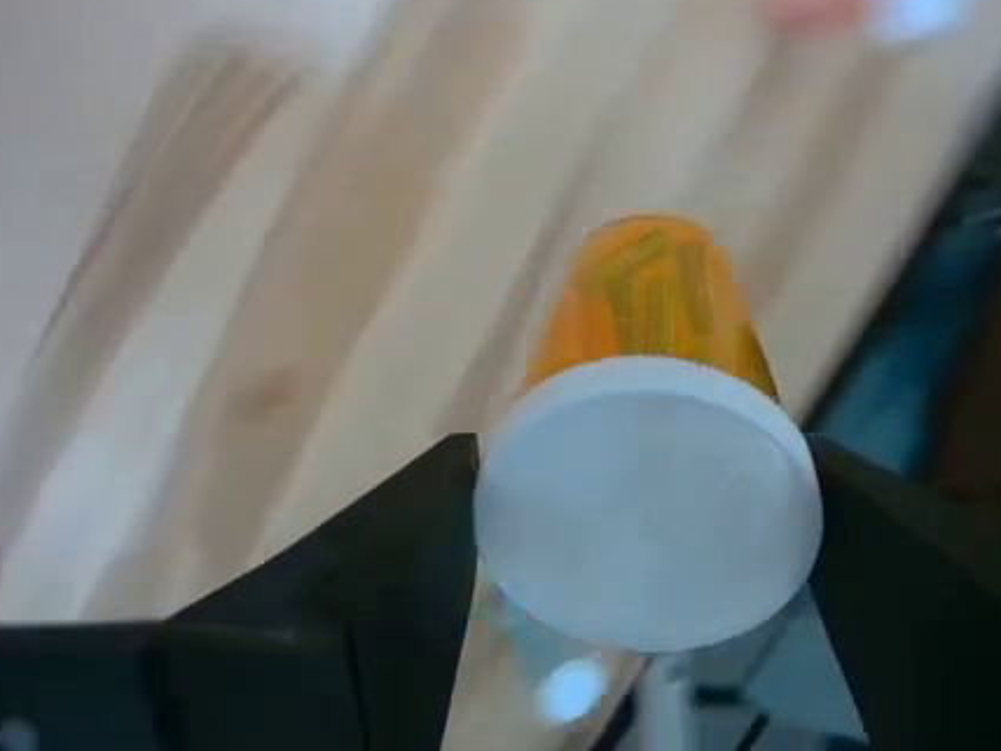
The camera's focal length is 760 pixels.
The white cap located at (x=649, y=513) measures 4.2 cm across.
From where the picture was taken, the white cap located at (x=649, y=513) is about 9.1 cm away.
